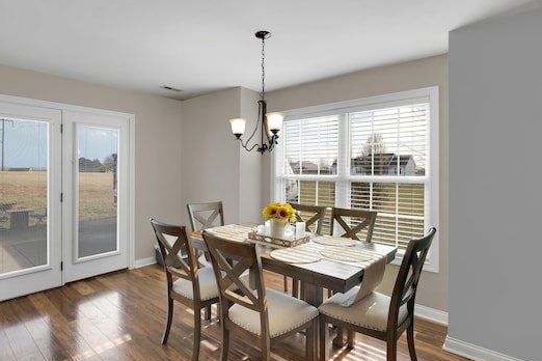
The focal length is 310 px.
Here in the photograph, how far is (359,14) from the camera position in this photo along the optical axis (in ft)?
7.30

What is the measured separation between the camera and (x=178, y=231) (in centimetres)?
218

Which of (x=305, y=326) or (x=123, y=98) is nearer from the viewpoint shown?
(x=305, y=326)

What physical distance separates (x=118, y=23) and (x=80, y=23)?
0.96 feet

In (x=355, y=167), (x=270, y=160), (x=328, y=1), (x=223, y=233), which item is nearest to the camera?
(x=328, y=1)

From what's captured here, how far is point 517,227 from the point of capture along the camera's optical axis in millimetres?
2324

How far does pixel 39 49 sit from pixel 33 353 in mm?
2587

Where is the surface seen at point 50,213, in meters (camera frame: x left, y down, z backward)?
(2.62, 0.39, -3.51)

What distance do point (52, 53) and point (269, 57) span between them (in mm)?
2090

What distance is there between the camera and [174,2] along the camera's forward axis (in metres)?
1.98

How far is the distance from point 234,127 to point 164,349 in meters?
1.91

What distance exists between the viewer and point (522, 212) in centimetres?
230

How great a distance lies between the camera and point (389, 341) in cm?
192

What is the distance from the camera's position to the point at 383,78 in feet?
11.0

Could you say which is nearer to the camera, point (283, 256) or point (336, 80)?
point (283, 256)

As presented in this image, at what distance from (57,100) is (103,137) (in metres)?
0.68

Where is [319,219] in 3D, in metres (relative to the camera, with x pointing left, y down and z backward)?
(-0.49, 0.40, -3.27)

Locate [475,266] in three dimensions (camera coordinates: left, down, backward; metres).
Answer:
(-1.54, 0.65, -2.49)

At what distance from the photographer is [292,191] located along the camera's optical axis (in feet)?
13.8

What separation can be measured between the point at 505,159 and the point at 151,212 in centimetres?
414

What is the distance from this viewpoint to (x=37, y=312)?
2942mm

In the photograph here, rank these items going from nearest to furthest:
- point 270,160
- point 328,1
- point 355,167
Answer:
point 328,1
point 355,167
point 270,160

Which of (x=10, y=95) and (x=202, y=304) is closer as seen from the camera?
(x=202, y=304)
